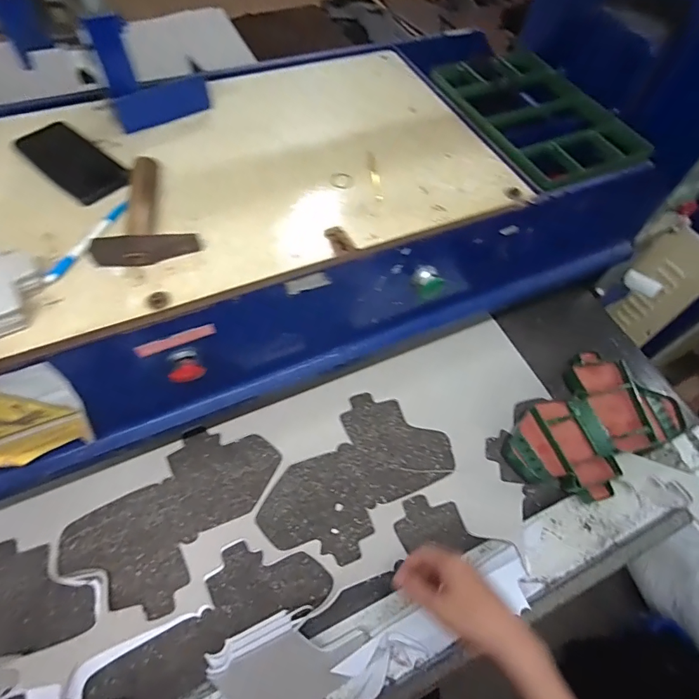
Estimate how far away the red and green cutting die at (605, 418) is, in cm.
71.6
